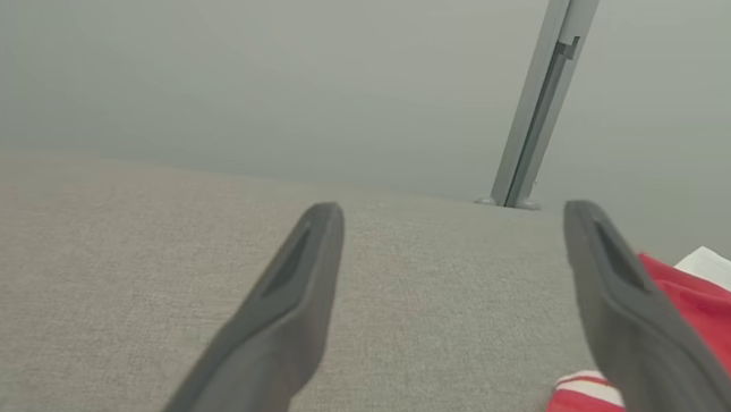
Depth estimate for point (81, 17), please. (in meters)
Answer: Roughly 0.682 m
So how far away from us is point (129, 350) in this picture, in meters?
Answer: Roughly 0.290 m
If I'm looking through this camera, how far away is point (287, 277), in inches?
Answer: Roughly 3.6 in
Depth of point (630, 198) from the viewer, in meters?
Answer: Roughly 0.873 m
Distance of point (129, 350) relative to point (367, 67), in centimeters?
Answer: Roughly 52.4 cm
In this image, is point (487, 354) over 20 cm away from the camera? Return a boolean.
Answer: True
